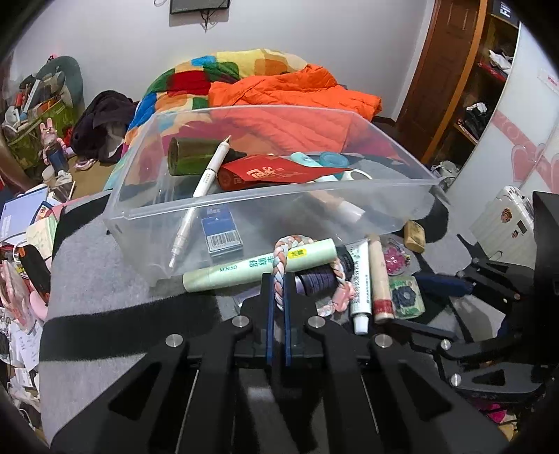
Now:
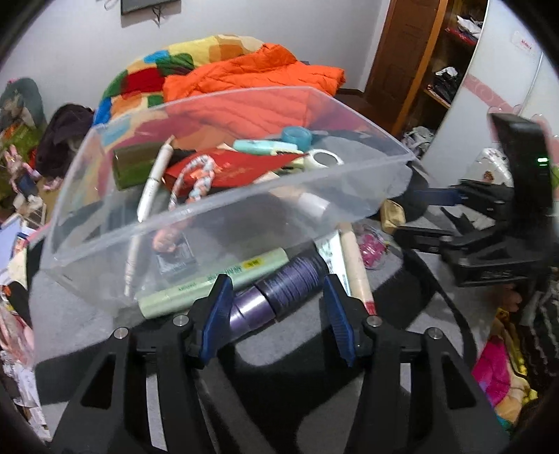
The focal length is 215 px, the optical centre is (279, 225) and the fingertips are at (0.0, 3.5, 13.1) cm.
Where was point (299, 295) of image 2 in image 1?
[329, 285]
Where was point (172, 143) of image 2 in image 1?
[229, 142]
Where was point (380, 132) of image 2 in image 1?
[411, 160]
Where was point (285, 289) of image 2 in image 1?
[319, 279]
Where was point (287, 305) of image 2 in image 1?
[318, 292]
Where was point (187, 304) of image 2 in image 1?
[227, 283]
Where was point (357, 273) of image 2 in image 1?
[380, 277]
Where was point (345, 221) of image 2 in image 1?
[373, 233]
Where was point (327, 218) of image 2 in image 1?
[360, 226]
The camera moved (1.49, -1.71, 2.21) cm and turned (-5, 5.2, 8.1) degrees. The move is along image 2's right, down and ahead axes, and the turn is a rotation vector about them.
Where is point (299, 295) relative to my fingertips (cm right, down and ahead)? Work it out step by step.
In image 1: (329, 285)
Lens distortion: small
With the camera's turn undone = (329, 285) rotated by (5, -5.2, -8.1) degrees = (314, 258)
Shift in y = 258 − 295 = -37 px
Pixels from centre = 258 − 225 = 33 px
Depth = (focal length × move down − pixels from centre × move ahead) ÷ shift = (215 × (-1.71) − 33 × 2.21) ÷ (-37) = (-367.65 − 72.93) ÷ (-37) = -440.58 ÷ (-37) = 11.9 cm
Right of the camera = (x − centre x) × depth ÷ focal length = (299 − 279) × 11.9 ÷ 215 = 1.1 cm
Down from the camera = (y − centre y) × depth ÷ focal length = (295 − 225) × 11.9 ÷ 215 = 3.9 cm
Offset = (right, down, depth) − fingertips = (1.1, 3.9, 11.9) − (0.0, 3.5, 13.1) = (1.1, 0.4, -1.2) cm
Would the fingertips close on that exact spot? yes
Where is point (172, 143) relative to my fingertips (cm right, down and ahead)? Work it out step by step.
In image 1: (229, 142)
Lens distortion: too large to triangulate
Depth by eye ≈ 17.8 cm
Right of the camera ≈ -10.3 cm
Down from the camera ≈ -7.9 cm
Offset = (right, down, depth) − fingertips = (-10.3, -7.9, 17.8) − (0.0, 3.5, 13.1) = (-10.3, -11.4, 4.7) cm
Would the fingertips close on that exact spot? no
